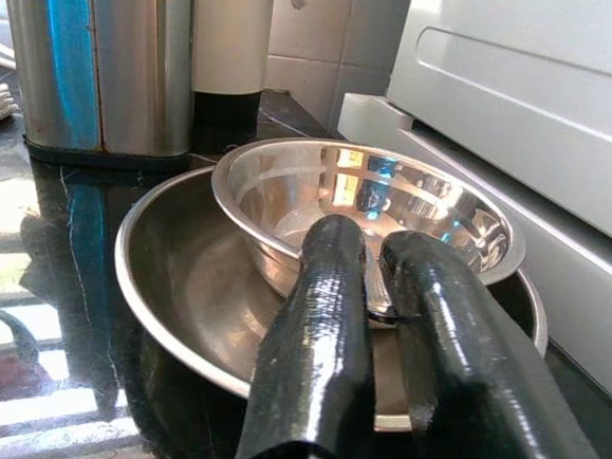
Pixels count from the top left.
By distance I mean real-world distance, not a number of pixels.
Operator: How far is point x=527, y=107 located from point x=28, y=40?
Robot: Estimated: 0.330 m.
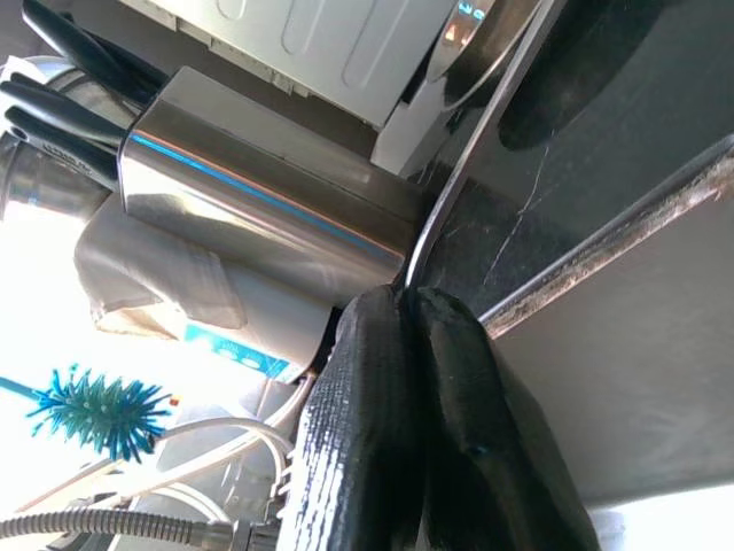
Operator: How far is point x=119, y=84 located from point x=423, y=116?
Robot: Estimated: 0.357 m.
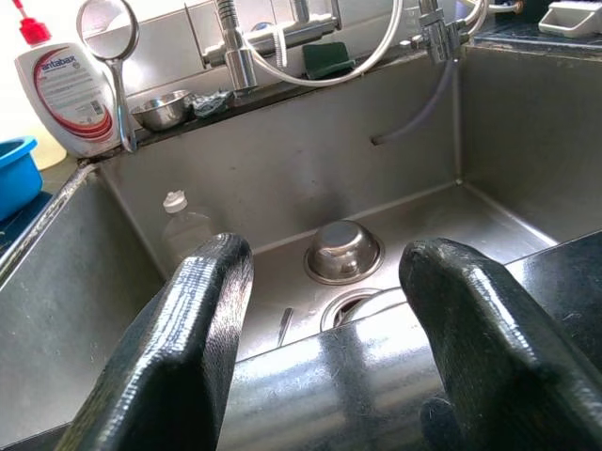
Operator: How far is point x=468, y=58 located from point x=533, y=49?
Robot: Estimated: 0.112 m.
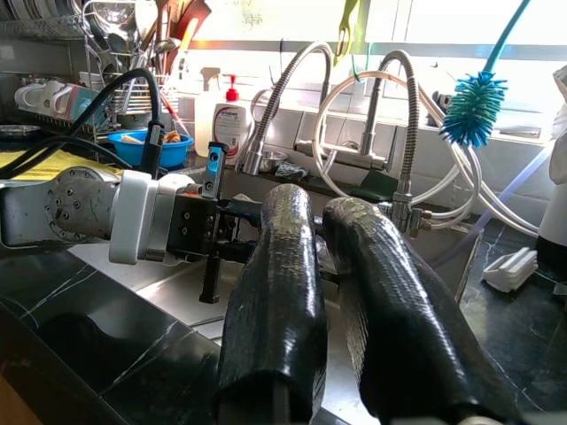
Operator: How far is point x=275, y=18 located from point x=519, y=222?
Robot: Estimated: 0.610 m.
